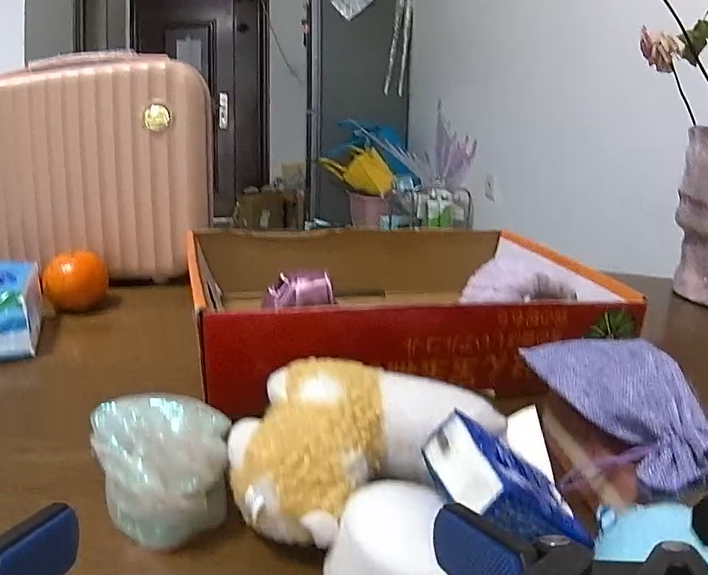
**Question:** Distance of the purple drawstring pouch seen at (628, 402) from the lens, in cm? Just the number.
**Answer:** 24.7

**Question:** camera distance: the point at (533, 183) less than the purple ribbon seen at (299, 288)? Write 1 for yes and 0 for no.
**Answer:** 0

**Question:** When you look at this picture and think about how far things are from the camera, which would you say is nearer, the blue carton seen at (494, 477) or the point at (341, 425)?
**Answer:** blue carton seen at (494, 477)

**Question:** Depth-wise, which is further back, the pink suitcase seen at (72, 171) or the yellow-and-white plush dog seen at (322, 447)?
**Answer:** pink suitcase

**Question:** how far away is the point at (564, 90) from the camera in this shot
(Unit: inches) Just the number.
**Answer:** 57.7

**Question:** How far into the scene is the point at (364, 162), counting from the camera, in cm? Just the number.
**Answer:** 276.6

